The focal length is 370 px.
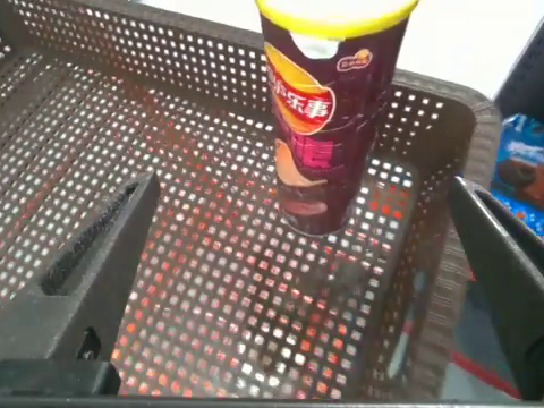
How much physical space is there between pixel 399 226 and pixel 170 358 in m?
0.211

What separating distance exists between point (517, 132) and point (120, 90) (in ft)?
1.890

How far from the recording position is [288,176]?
9.28 inches

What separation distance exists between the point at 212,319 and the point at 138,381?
6.8 centimetres

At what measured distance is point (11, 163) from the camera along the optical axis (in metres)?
0.366

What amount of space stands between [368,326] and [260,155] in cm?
17.8

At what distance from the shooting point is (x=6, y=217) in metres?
0.341

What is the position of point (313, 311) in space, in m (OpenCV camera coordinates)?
(0.032, 0.083, 0.285)

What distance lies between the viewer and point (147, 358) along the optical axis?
0.909 ft

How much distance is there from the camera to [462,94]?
0.907ft

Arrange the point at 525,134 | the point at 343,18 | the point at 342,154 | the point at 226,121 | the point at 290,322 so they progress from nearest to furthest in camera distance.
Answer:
1. the point at 343,18
2. the point at 342,154
3. the point at 290,322
4. the point at 226,121
5. the point at 525,134

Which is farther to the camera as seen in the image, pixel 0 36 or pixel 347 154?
pixel 0 36

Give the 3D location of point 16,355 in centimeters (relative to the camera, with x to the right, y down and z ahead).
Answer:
(-4.6, 2.7, 6.6)

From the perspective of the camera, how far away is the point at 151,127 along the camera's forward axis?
1.239 ft

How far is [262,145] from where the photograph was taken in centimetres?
35.9

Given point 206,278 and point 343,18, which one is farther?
point 206,278

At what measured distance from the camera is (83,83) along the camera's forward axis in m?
0.411

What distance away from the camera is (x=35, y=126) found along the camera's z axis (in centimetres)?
38.6

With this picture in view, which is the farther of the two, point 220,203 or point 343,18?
point 220,203

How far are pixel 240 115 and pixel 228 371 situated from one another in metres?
0.238

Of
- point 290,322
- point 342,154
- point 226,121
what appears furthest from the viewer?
point 226,121

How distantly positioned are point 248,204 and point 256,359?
0.129m

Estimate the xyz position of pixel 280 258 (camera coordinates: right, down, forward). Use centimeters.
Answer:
(0.7, 4.6, 30.8)
